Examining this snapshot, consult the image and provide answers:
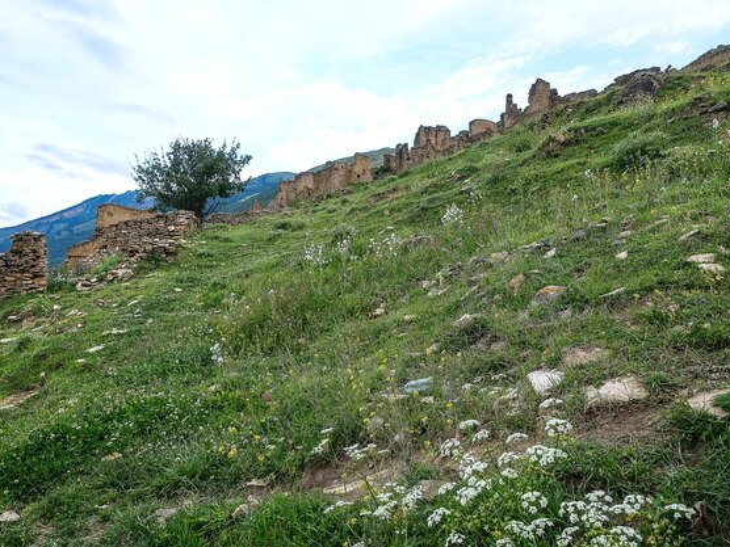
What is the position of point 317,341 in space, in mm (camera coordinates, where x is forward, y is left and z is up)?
(6702, 599, -854)

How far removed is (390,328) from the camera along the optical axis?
20.3 ft

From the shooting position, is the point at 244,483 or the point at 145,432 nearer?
the point at 244,483

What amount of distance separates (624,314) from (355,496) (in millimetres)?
2544

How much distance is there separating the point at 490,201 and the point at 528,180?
3.17 ft

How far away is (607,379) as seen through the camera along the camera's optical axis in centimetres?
341

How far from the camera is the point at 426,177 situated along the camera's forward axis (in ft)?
61.9

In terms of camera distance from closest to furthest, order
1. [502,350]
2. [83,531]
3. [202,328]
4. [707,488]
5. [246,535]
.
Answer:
[707,488] < [246,535] < [83,531] < [502,350] < [202,328]

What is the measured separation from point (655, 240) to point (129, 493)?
5268 mm

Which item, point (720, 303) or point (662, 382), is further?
point (720, 303)

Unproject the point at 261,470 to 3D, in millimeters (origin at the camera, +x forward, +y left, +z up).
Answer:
(3945, 758, -1449)

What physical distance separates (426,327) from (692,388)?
3.04 metres

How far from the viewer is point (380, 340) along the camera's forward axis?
19.5ft

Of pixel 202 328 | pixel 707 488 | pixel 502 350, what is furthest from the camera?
pixel 202 328

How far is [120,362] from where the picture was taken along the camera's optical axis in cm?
760

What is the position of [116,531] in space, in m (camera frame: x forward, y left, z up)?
(3.47, 1.61, -1.67)

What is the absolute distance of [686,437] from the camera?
2.60m

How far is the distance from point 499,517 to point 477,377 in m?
1.85

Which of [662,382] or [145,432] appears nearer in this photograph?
[662,382]

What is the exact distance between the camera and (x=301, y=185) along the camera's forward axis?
37.8 meters

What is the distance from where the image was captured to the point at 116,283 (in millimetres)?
13594

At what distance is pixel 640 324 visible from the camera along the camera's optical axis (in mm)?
3943

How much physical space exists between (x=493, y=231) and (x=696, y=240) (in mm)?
3410
